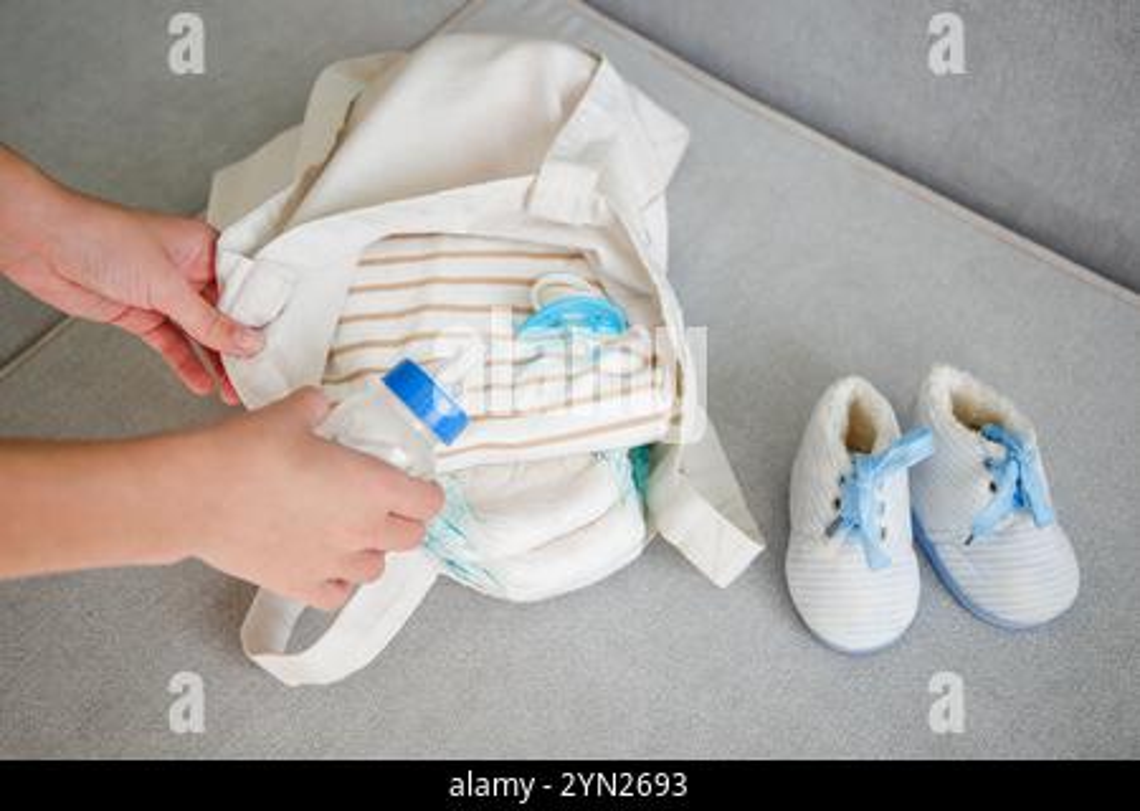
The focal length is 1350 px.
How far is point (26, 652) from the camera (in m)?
0.659
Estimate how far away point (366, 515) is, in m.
0.525
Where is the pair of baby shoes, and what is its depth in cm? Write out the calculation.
Location: (931, 508)
Endpoints: (791, 508), (1055, 518)
Apparent size = sqrt((1055 - 791)^2 + (518 - 508)^2) = 264 px
Actual size: about 13.0 cm
Depth = focal length * actual size / apparent size = 1350 * 13.0 / 264 = 66.5 cm
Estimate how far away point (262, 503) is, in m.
0.518
